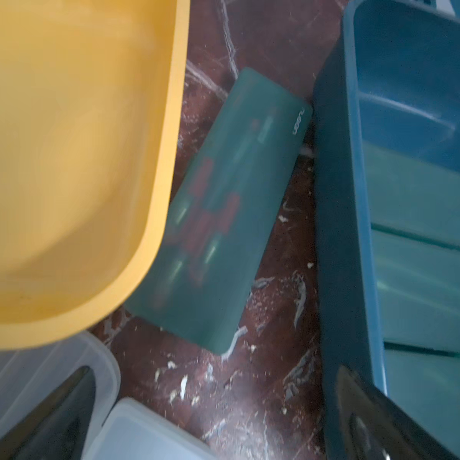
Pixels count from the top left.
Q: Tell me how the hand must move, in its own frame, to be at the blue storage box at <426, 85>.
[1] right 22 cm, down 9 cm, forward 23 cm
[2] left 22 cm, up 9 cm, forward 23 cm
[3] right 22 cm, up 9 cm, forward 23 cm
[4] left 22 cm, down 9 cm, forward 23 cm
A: 3
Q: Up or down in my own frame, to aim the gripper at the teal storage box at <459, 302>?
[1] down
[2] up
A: 1
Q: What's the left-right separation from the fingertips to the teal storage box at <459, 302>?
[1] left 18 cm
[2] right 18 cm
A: 2
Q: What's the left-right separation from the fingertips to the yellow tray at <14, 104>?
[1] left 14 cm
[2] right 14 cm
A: 1
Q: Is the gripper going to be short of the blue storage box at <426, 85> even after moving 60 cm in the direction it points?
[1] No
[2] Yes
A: 1
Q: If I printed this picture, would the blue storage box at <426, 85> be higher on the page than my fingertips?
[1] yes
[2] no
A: 1
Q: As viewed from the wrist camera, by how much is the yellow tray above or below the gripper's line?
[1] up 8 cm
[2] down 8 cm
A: 1
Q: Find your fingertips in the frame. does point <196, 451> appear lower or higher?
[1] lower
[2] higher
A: 1
